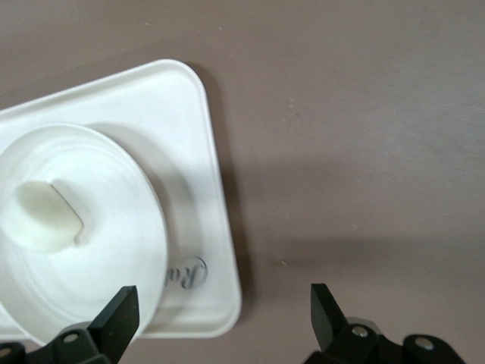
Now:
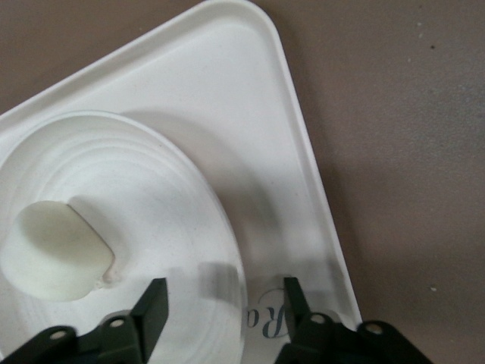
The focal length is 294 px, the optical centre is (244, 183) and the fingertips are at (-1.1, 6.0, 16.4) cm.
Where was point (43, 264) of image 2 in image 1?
[32, 225]
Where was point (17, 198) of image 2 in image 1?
[11, 175]
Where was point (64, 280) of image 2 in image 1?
[46, 239]
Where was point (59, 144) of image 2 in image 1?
[47, 140]
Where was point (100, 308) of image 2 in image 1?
[69, 262]
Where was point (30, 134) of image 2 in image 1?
[23, 134]
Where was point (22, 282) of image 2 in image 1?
[16, 237]
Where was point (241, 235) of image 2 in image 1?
[171, 216]
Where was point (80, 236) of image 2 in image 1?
[59, 209]
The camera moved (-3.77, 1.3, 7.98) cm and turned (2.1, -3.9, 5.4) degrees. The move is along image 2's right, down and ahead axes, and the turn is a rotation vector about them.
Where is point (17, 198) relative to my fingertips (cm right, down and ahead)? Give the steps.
Match in image 1: (11, 175)
Lens distortion: small
With the camera's turn undone = (11, 175) rotated by (-2.1, 3.9, -5.4) degrees = (42, 206)
Parallax in x = 42 - 17 = 25 px
Pixels from centre = 42 - 244 = -202 px
Depth = (focal length · move right - pixels from centre · move ahead) / parallax = (294 · (-3.77) - (-202) · 7.98) / 25 = (-1108.38 - (-1611.96)) / 25 = 503.58 / 25 = 20.1 cm
Right of the camera ≈ -15.8 cm
Down from the camera ≈ 1.0 cm
From the fingertips = (right, down, depth) - fingertips = (-15.8, 1.0, 20.1) - (-1.1, 6.0, 16.4) = (-14.7, -5.0, 3.7) cm
Would the fingertips close on that exact spot? no
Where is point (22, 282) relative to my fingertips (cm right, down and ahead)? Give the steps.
Match in image 1: (16, 237)
Lens distortion: small
With the camera's turn undone = (16, 237) rotated by (-2.1, 3.9, -5.4) degrees = (51, 265)
Parallax in x = 51 - 22 = 29 px
Pixels from centre = 51 - 244 = -193 px
Depth = (focal length · move right - pixels from centre · move ahead) / parallax = (294 · (-3.77) - (-193) · 7.98) / 29 = (-1108.38 - (-1540.14)) / 29 = 431.76 / 29 = 14.9 cm
Right of the camera ≈ -11.4 cm
Down from the camera ≈ 5.1 cm
From the fingertips = (right, down, depth) - fingertips = (-11.4, 5.1, 14.9) - (-1.1, 6.0, 16.4) = (-10.3, -0.9, -1.5) cm
Would the fingertips close on that exact spot? no
